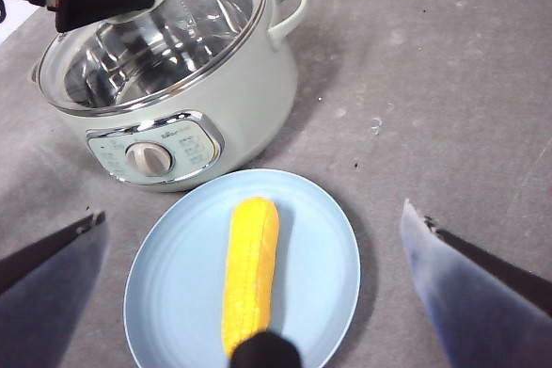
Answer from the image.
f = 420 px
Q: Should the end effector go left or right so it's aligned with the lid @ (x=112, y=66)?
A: Left.
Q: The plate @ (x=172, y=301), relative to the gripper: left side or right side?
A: Left.
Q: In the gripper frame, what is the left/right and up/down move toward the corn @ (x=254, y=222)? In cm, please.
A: Left by 0.3 centimeters, down by 11.9 centimeters.
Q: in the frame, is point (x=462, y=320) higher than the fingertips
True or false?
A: False.
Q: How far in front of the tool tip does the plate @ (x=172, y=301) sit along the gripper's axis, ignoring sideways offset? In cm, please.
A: 17.8 centimeters.
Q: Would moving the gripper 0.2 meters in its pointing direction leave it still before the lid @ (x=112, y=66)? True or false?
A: True.
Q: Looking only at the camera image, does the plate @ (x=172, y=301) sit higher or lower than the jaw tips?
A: Lower.
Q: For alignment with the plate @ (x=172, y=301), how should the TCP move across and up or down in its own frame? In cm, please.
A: Left by 7.4 centimeters, down by 19.1 centimeters.
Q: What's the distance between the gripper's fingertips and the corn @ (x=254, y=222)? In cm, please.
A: 22.4 centimeters.
